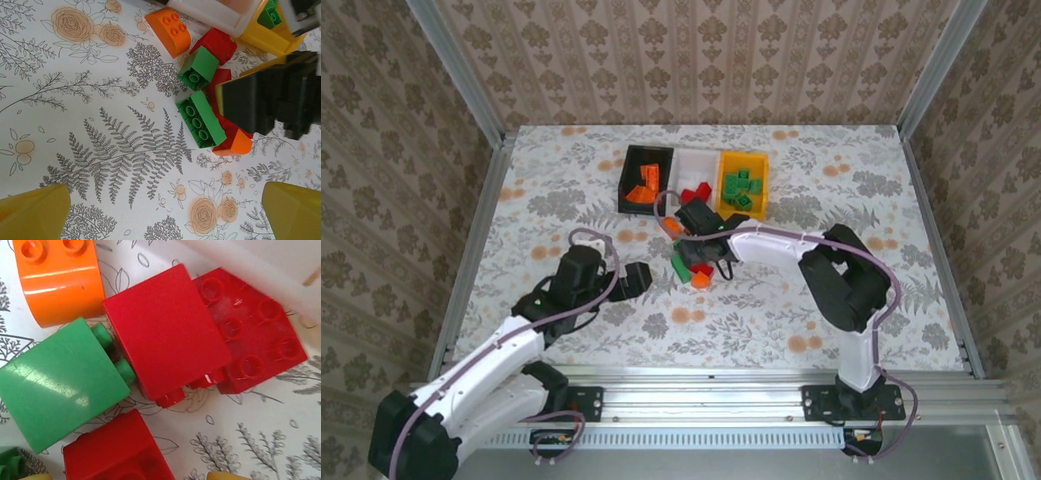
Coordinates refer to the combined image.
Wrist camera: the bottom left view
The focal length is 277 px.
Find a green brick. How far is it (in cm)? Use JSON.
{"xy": [58, 385], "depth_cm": 9.2}
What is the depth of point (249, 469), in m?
0.122
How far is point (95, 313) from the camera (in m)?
0.121
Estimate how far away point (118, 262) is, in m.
0.127
